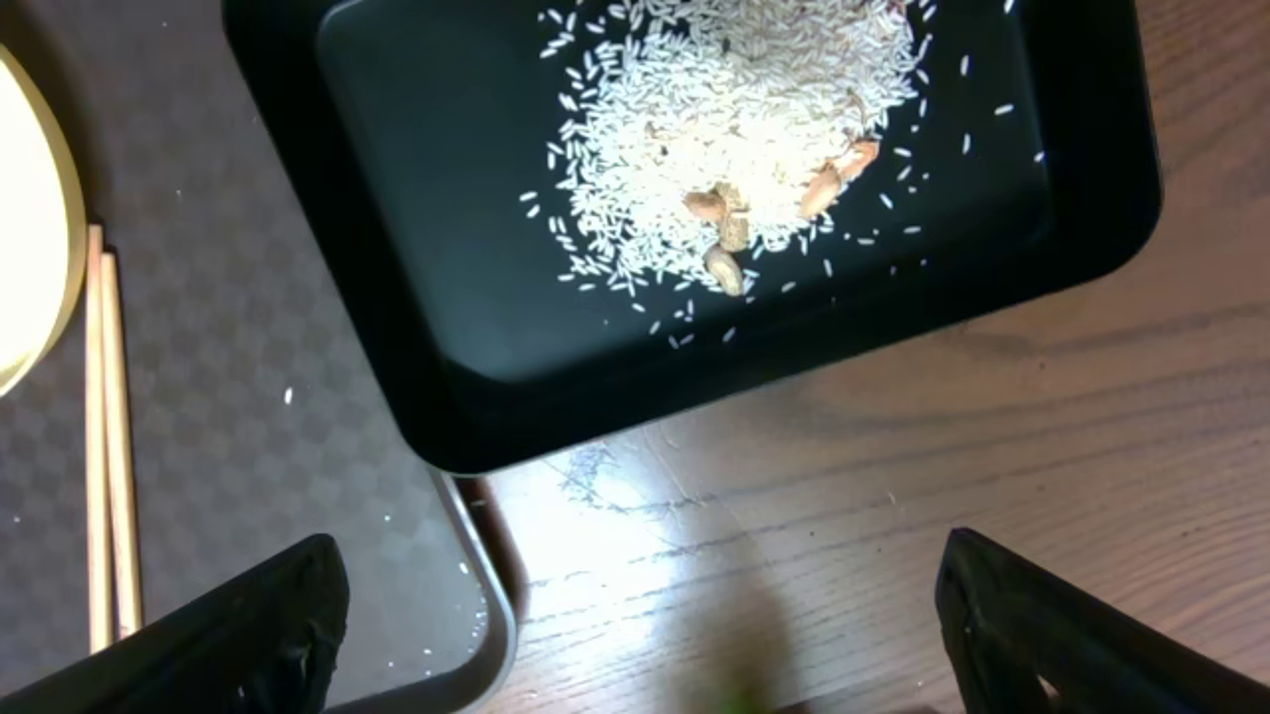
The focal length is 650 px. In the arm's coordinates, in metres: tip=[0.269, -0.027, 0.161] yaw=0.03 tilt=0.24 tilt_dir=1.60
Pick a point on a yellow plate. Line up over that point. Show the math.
Yellow plate: pixel (42, 197)
Where the gripper would land: (631, 361)
Offset right in the picture ~ -0.223 m
Offset up in the picture ~ 0.063 m
Picture right, in the arm's axes = (cos(yaw), sin(yaw)) = (cos(0.03), sin(0.03)) = (1.000, 0.030)
Picture up, in the arm's axes = (-sin(yaw), cos(yaw)) = (-0.030, 1.000)
Move = offset right * picture right + offset up * picture up = -0.223 * (1.000, 0.030) + 0.063 * (-0.030, 1.000) = (-0.225, 0.056) m
Goal = tip + move = (0.269, -0.027) + (-0.225, 0.056) = (0.044, 0.029) m
Distance to move = sqrt((-0.225)**2 + 0.056**2) = 0.232 m
Lined up before moving (within 0.02 m)? 0.232 >= 0.02, so no
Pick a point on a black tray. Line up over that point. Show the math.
Black tray: pixel (403, 86)
Where the gripper would land: (631, 361)
Offset right in the picture ~ -0.085 m
Offset up in the picture ~ 0.105 m
Picture right, in the arm's axes = (cos(yaw), sin(yaw)) = (cos(0.03), sin(0.03)) = (1.000, 0.030)
Picture up, in the arm's axes = (-sin(yaw), cos(yaw)) = (-0.030, 1.000)
Move = offset right * picture right + offset up * picture up = -0.085 * (1.000, 0.030) + 0.105 * (-0.030, 1.000) = (-0.088, 0.102) m
Goal = tip + move = (0.269, -0.027) + (-0.088, 0.102) = (0.181, 0.075) m
Distance to move = sqrt((-0.088)**2 + 0.102**2) = 0.135 m
Lined up before moving (within 0.02 m)? 0.135 >= 0.02, so no
